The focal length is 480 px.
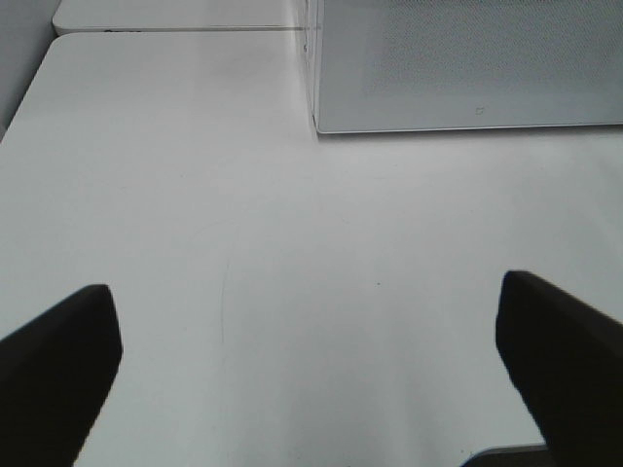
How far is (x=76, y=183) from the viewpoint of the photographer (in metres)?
0.495

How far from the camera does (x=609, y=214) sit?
48.1 centimetres

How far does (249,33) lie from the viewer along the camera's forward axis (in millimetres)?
693

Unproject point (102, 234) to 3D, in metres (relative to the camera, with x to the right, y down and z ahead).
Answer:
(-0.194, 0.021, 0.453)

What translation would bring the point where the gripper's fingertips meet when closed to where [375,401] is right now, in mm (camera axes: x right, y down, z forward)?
(48, 108, 236)

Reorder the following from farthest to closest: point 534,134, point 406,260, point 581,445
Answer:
point 534,134 > point 406,260 > point 581,445

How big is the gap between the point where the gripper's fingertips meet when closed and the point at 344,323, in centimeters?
28.5

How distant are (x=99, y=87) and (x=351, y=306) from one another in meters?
0.428

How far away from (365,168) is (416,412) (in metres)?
0.254

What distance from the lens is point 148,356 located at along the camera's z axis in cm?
37.7

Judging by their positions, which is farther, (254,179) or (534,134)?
(534,134)

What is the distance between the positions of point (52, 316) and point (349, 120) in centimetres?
45.2

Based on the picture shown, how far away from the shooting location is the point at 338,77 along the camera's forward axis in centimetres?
48.3

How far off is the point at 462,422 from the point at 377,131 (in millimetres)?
311

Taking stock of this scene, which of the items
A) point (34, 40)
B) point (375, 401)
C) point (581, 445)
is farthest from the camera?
point (34, 40)

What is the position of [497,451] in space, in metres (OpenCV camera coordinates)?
(0.131, 0.167, 0.337)

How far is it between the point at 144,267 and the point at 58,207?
0.119 m

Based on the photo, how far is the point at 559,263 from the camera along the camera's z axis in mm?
442

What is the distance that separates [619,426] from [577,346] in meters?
0.015

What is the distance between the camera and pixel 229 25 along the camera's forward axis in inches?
27.74

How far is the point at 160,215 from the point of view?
46.9 cm

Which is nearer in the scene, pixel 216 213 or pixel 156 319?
pixel 156 319

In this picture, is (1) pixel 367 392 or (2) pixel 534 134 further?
(2) pixel 534 134

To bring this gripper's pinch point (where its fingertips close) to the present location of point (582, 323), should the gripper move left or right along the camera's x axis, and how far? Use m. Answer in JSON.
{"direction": "right", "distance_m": 0.052}

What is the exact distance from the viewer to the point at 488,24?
0.456 meters

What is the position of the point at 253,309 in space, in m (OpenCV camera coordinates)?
(-0.047, 0.082, 0.404)

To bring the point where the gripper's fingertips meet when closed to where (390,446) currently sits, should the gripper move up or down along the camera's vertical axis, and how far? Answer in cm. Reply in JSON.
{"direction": "down", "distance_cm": 13.1}
